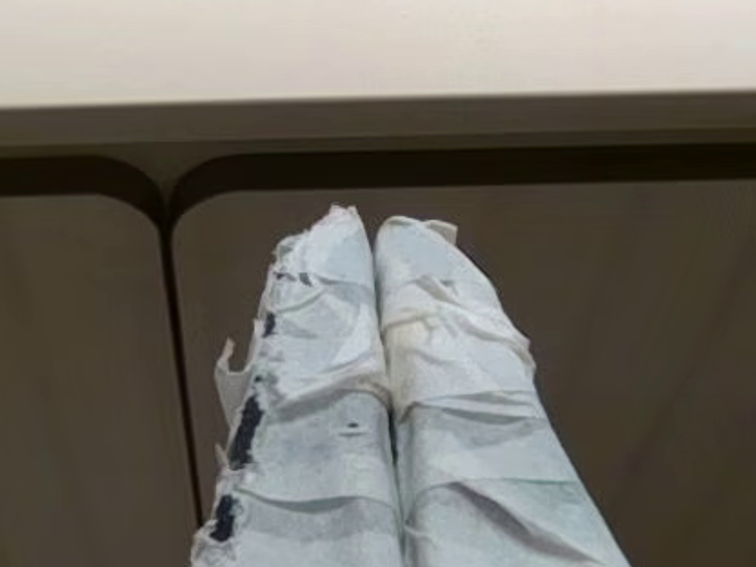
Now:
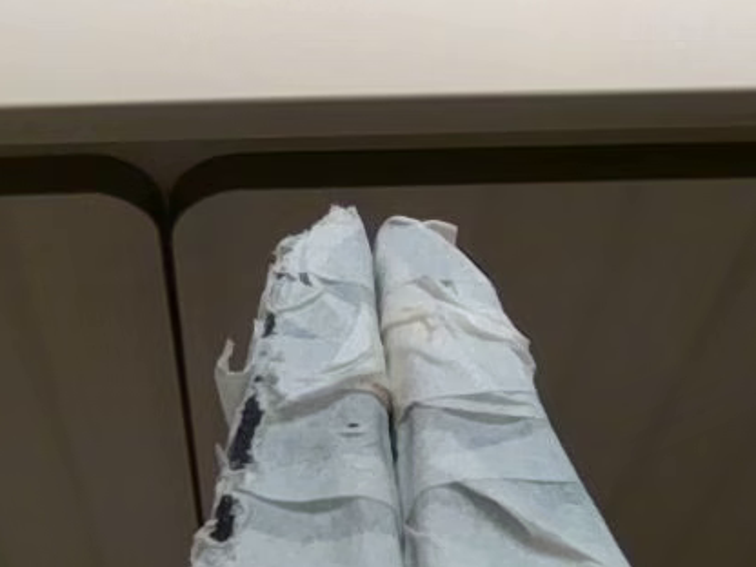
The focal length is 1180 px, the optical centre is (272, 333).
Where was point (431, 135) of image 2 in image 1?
[434, 136]
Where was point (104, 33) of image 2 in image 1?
[105, 33]
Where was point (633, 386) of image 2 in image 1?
[635, 387]
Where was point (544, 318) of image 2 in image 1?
[544, 320]
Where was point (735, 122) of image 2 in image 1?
[739, 123]
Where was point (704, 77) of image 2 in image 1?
[709, 78]
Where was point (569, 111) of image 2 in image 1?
[573, 112]
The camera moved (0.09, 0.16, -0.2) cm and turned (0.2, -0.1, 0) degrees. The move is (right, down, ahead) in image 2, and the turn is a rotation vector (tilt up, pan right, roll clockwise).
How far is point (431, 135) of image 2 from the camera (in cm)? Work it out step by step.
Same point in image 1: (434, 136)
Lens distortion: small
Without the rotation = (434, 136) rotated by (-0.2, 0.1, 0) degrees = (436, 140)
Parallax in x = 436 - 431 = 5 px, too small to triangulate
Depth by eye ≈ 34.7 cm
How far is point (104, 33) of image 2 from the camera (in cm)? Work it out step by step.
Same point in image 1: (105, 33)
Lens distortion: small
Without the rotation = (105, 33) rotated by (-0.2, 0.1, 0) degrees = (107, 37)
Parallax in y = 37 - 33 = 4 px, too small to triangulate
Depth by eye ≈ 34.3 cm
